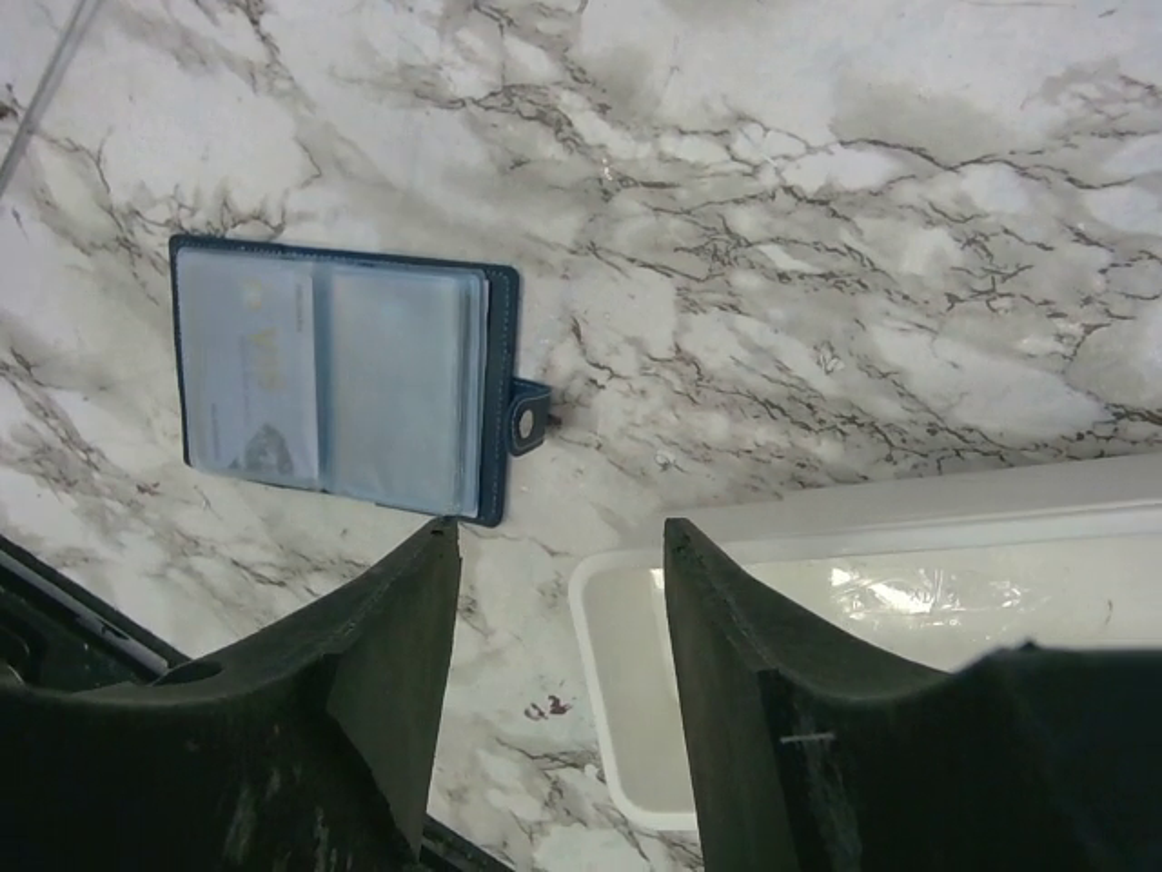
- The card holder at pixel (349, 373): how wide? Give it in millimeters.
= 98
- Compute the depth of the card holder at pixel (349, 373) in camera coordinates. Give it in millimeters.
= 283
